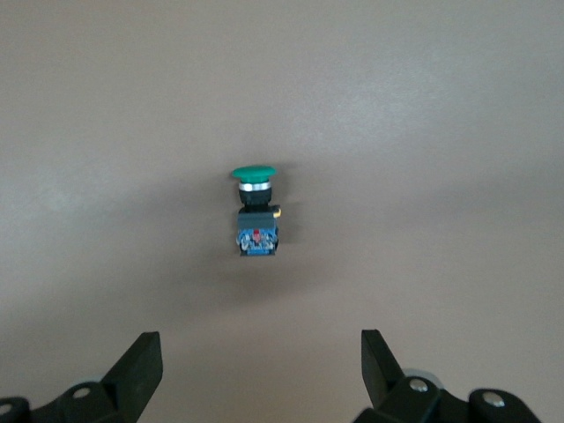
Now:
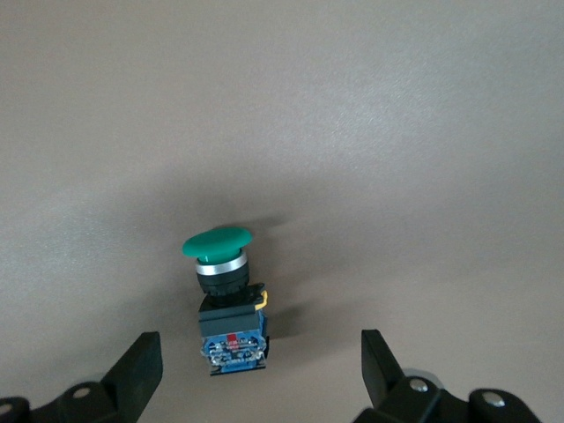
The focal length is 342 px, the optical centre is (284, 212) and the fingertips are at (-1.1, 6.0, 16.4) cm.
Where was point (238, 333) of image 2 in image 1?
[261, 229]
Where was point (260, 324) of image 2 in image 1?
[274, 227]
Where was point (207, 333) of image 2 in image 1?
[241, 227]
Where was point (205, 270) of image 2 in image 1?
[244, 187]
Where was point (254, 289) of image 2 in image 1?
[272, 207]
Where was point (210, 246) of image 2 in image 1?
[249, 173]
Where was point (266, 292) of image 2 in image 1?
[280, 210]
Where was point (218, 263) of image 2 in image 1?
[254, 183]
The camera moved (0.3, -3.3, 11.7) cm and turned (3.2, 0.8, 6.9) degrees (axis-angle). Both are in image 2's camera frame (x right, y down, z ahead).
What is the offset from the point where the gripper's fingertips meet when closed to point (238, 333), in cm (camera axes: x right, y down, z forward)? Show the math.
In image 1: (261, 229)
Lens distortion: small
With the camera's turn undone = (261, 229) rotated by (-3.2, -0.8, -6.9) degrees = (259, 251)
Shift in y = 251 - 333 = -82 px
Pixels from centre = 251 - 212 = 39 px
Depth = (focal length * move down - pixels from centre * move ahead) / shift = (342 * (-3.3) - 39 * 11.7) / (-82) = (-1128.6 - 456.3) / (-82) = -1584.9 / (-82) = 19.3 cm
Right of the camera = (x - centre x) * depth / focal length = (238 - 284) * 19.3 / 342 = -2.6 cm
Down from the camera = (y - centre y) * depth / focal length = (333 - 212) * 19.3 / 342 = 6.8 cm
Offset = (right, down, depth) - fingertips = (-2.6, 6.8, 19.3) - (-1.1, 6.0, 16.4) = (-1.5, 0.8, 2.9) cm
If I closed now, would that point be between the fingertips? no
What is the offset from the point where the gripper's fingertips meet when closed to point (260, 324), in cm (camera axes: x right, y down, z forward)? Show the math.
In image 1: (274, 227)
Lens distortion: small
With the camera's turn undone = (274, 227) rotated by (-3.2, -0.8, -6.9) degrees = (272, 248)
Shift in y = 248 - 324 = -76 px
Pixels from centre = 248 - 212 = 36 px
Depth = (focal length * move down - pixels from centre * move ahead) / shift = (342 * (-3.3) - 36 * 11.7) / (-76) = (-1128.6 - 421.2) / (-76) = -1549.8 / (-76) = 20.4 cm
Right of the camera = (x - centre x) * depth / focal length = (260 - 284) * 20.4 / 342 = -1.4 cm
Down from the camera = (y - centre y) * depth / focal length = (324 - 212) * 20.4 / 342 = 6.7 cm
Offset = (right, down, depth) - fingertips = (-1.4, 6.7, 20.4) - (-1.1, 6.0, 16.4) = (-0.3, 0.7, 4.0) cm
If I closed now, would that point be between the fingertips? no
